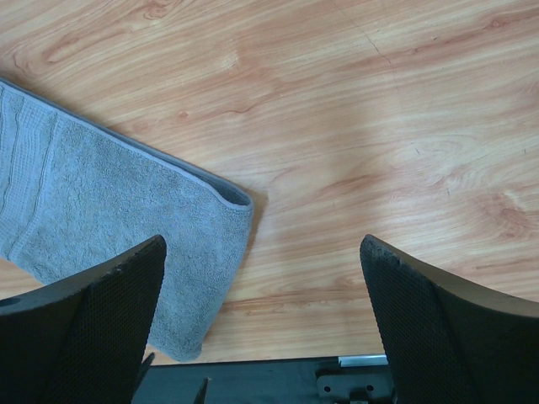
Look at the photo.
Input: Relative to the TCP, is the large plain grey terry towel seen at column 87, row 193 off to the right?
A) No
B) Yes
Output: A
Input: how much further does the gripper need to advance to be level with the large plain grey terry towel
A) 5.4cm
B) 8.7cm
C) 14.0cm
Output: C
